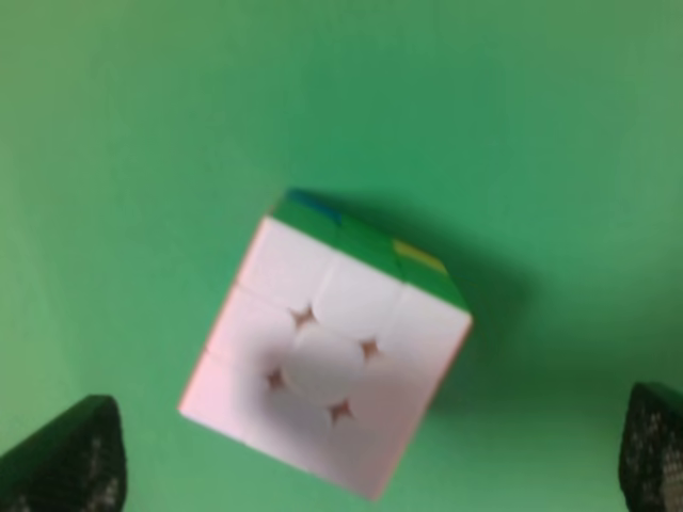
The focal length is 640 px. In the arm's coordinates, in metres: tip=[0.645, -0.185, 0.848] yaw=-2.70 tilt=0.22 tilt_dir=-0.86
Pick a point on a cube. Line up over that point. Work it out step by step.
Cube: at (327, 353)
Where the gripper would land: (366, 358)
Gap right in the image: about -0.009 m
Gap up in the image: about 0.001 m
Image right, in the arm's axes = (cos(yaw), sin(yaw)) = (cos(-2.70), sin(-2.70)) = (-0.904, -0.427)
Image up, in the arm's axes = (-sin(yaw), cos(yaw)) = (0.427, -0.904)
Move = gap right * image right + gap up * image up = -0.009 * (-0.904, -0.427) + 0.001 * (0.427, -0.904) = (0.009, 0.003) m
Target = tip + move = (0.645, -0.185) + (0.009, 0.003) = (0.654, -0.182) m
Length of the move = sqrt(0.009^2 + 0.003^2) = 0.009 m
Lined up before the move (within 0.02 m)? 0.009 < 0.02, so yes
